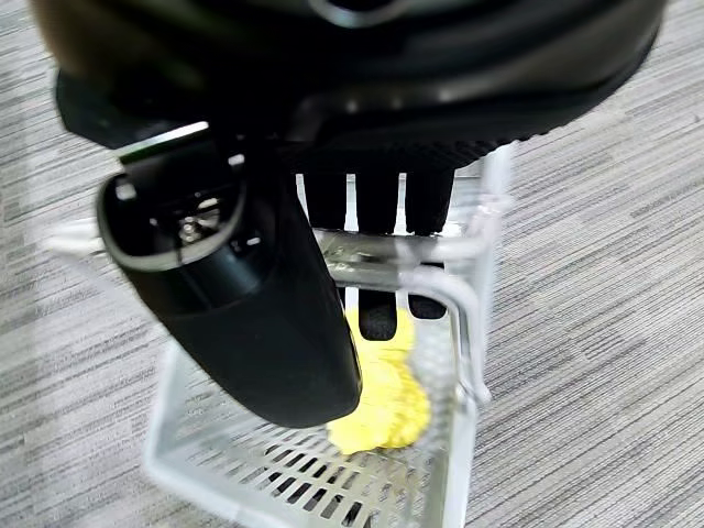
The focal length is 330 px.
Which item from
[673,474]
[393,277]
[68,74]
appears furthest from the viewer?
[673,474]

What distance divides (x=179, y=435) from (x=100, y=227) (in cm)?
28.2

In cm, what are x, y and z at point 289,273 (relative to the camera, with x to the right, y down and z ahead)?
(-1.2, 0.0, 6.3)

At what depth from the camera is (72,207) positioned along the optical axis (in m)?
0.752

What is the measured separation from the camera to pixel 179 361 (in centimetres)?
28.4

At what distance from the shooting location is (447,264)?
0.118 meters

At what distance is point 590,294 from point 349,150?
73.3 centimetres

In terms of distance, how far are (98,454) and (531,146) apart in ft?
3.454

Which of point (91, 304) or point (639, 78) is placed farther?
point (639, 78)

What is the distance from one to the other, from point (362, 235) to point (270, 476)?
0.253m

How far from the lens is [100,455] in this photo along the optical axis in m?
0.554

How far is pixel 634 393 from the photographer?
564 millimetres

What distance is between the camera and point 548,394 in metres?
0.569

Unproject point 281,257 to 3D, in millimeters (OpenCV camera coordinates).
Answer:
(-13, -3, 61)

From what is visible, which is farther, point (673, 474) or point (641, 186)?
point (641, 186)

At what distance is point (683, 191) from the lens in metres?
0.715

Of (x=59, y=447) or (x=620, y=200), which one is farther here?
(x=620, y=200)

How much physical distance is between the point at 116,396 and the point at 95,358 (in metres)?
0.088

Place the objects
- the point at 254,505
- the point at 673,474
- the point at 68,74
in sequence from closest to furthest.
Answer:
the point at 68,74 < the point at 254,505 < the point at 673,474

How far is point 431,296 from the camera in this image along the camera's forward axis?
0.378 feet

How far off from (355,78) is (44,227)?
96.6 cm

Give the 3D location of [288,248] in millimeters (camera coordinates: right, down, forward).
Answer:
(-12, -5, 62)

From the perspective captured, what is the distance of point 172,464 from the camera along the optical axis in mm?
263
